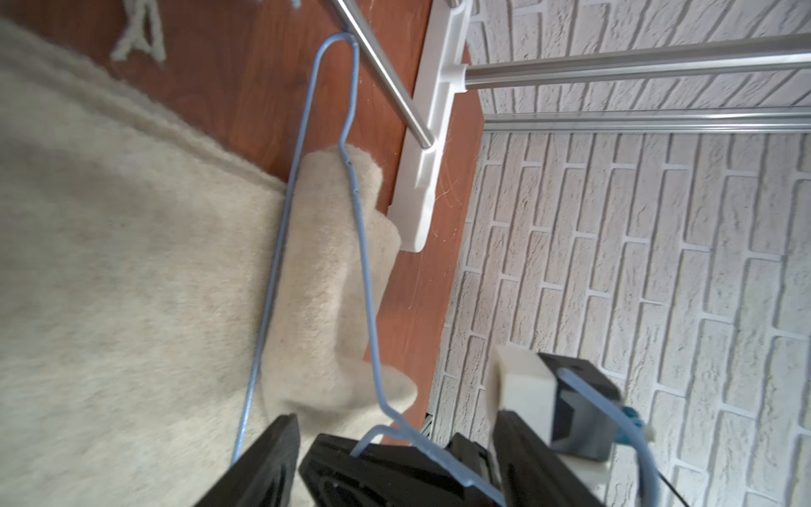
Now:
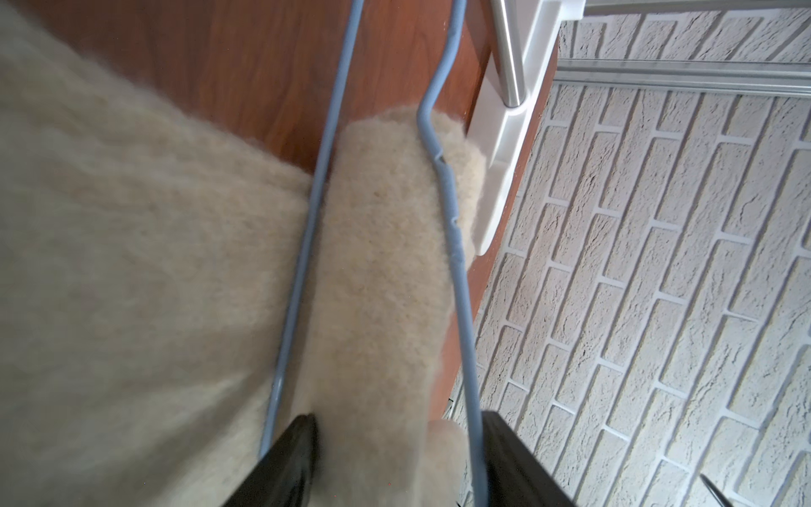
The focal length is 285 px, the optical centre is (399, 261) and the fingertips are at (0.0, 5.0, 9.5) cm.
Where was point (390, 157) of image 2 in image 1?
[326, 168]
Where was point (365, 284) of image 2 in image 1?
[309, 226]
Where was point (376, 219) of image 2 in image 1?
[317, 196]
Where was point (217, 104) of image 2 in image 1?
[238, 145]
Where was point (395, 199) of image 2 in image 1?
[327, 187]
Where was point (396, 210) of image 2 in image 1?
[327, 192]
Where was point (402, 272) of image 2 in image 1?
[329, 219]
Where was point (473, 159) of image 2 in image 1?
[372, 168]
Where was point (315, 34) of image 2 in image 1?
[285, 113]
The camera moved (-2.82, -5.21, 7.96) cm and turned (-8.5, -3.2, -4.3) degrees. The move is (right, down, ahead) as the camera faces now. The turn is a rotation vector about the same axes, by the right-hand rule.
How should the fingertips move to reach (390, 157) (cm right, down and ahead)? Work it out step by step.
Same point in image 1: (326, 168)
Lens distortion: small
Corrected for the turn = (326, 168) rotated by (8.5, 3.2, 4.3) degrees = (348, 115)
Shift in x = 348 − 390 = -42 px
Pixels from centre = 348 − 399 = -51 px
Depth = (focal length × move right − pixels from centre × move ahead) ÷ shift = (285 × (-2.82) − (-51) × 7.96) ÷ (-42) = (-803.7 − (-405.96)) ÷ (-42) = -397.74 ÷ (-42) = 9.5 cm
Right of the camera ≈ -0.3 cm
Down from the camera ≈ -3.2 cm
Offset = (right, down, depth) − fingertips = (-0.3, -3.2, 9.5) − (0.0, 5.0, 9.5) = (-0.3, -8.2, 0.0) cm
Would closing now pinch that exact spot? no
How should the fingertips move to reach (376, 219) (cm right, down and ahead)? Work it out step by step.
Same point in image 1: (317, 196)
Lens distortion: small, but non-square pixels can throw off triangulation
Depth by eye ≈ 8.6 cm
Right of the camera = (x − centre x) × depth ÷ focal length = (376 − 399) × 8.6 ÷ 285 = -0.7 cm
Down from the camera = (y − centre y) × depth ÷ focal length = (219 − 261) × 8.6 ÷ 285 = -1.3 cm
Offset = (right, down, depth) − fingertips = (-0.7, -1.3, 8.6) − (0.0, 5.0, 9.5) = (-0.7, -6.3, -0.9) cm
Would closing now pinch that exact spot? no
